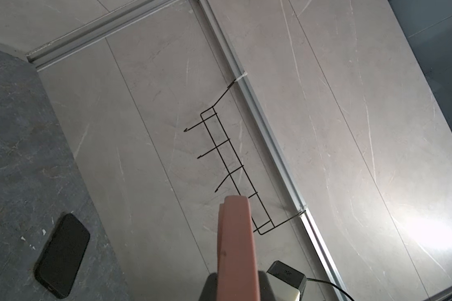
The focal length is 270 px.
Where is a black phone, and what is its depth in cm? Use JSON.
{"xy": [57, 266], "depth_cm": 48.8}
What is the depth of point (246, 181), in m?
0.745
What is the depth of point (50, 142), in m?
0.634
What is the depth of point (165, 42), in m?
0.768
